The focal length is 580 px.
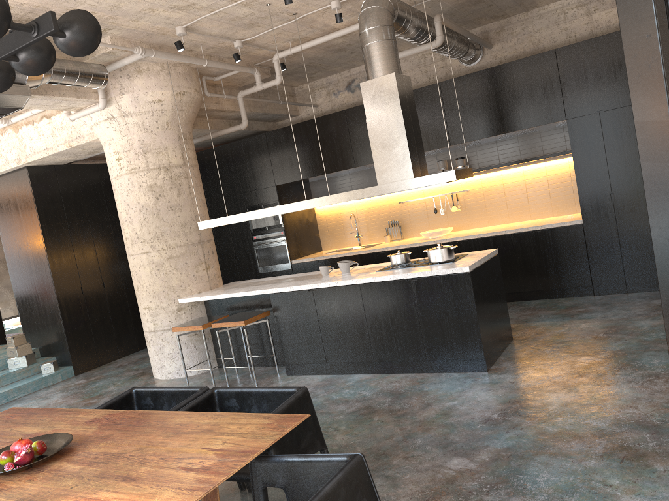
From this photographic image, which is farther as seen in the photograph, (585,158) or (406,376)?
(585,158)

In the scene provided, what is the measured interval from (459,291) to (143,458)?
324 cm

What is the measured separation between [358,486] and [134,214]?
5.49m

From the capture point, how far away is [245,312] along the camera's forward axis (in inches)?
254

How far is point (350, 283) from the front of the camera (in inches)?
220

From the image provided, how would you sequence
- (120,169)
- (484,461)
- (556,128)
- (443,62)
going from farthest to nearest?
1. (443,62)
2. (556,128)
3. (120,169)
4. (484,461)

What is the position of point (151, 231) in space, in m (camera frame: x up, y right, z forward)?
(0.22, -2.16, 6.82)

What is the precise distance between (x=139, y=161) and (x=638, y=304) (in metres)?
5.85

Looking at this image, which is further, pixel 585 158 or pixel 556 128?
pixel 556 128

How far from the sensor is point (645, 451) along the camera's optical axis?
3.25m

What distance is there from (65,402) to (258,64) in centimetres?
499

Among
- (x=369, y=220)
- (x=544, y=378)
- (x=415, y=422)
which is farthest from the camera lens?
(x=369, y=220)

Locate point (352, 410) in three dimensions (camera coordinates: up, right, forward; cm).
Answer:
(-132, 15, 476)

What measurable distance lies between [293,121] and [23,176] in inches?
169

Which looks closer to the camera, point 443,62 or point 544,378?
point 544,378

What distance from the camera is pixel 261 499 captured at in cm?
245

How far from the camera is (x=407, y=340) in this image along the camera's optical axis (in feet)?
17.7

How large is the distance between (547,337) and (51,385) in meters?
6.43

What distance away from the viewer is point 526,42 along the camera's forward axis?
26.2ft

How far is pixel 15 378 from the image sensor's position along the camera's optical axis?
7.84 meters

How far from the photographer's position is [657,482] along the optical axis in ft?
9.59

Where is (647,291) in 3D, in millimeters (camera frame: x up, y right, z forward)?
(-480, 3677, 6814)

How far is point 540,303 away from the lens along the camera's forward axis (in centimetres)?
724
